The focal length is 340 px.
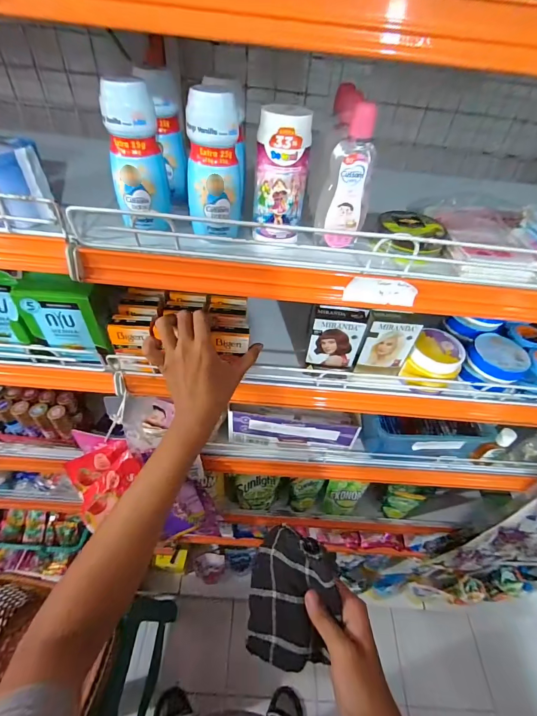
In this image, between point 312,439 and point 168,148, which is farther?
point 312,439

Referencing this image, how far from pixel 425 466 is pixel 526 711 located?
114.2 centimetres

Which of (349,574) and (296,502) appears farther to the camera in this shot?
(349,574)

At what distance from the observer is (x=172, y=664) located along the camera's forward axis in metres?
1.11

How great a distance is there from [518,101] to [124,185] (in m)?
0.61

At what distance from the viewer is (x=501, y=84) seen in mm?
517

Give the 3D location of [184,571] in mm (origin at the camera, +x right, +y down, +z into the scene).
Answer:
(-294, 744, 1177)

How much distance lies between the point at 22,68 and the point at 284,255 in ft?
1.78

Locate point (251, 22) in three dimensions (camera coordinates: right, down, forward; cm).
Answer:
(-1.4, -27.8, 28.0)

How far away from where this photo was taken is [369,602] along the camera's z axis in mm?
1218

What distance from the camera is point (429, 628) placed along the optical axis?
1.18 meters

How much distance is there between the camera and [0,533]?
3.265ft

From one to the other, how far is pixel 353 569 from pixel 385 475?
2.244 ft

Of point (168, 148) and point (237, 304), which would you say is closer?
point (168, 148)

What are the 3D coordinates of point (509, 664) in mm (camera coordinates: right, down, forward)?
(812, 1032, 1139)

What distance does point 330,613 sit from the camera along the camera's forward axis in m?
0.33

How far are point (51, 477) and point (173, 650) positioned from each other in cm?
75.9

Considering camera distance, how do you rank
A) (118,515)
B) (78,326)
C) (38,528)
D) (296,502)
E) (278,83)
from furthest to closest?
(38,528) > (296,502) > (278,83) > (78,326) > (118,515)

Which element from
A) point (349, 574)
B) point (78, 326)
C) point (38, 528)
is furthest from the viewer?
point (349, 574)

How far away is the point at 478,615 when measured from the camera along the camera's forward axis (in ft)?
3.97

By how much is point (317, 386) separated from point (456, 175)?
461mm

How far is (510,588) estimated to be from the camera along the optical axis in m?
1.12

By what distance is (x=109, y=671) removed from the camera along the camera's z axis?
79.8 cm
